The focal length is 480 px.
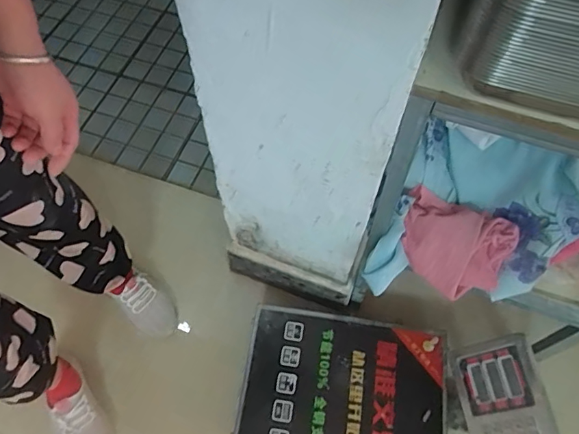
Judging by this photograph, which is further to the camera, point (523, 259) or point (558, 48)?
point (523, 259)

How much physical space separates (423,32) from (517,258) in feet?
1.468

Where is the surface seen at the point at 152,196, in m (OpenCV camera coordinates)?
(-0.366, -0.054, 1.278)

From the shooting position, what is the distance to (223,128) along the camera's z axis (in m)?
0.644

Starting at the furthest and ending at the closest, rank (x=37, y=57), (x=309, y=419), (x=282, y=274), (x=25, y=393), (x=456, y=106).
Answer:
(x=282, y=274), (x=309, y=419), (x=25, y=393), (x=456, y=106), (x=37, y=57)

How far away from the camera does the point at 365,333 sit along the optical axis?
0.990 metres

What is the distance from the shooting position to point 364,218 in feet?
2.392

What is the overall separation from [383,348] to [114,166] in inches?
33.07

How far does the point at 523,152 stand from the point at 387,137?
0.301 m

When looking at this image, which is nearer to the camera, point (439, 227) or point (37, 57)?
point (37, 57)

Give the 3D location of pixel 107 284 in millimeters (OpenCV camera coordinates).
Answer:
(-389, 144, 1021)

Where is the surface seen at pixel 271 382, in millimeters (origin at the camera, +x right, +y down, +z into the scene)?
(-36, 326, 946)

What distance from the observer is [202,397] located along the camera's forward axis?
1.034m

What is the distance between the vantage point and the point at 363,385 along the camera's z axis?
0.943 metres

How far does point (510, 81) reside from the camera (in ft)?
1.353

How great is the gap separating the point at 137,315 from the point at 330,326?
456mm

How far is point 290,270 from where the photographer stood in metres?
1.025

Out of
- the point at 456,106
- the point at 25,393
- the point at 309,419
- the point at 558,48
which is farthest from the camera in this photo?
the point at 309,419

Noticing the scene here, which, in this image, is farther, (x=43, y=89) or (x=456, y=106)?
(x=456, y=106)

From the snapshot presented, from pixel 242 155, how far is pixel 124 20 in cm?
123.1

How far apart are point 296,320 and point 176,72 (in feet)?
2.891

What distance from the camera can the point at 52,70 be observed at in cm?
44.3

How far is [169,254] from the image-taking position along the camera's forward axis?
123.4 centimetres
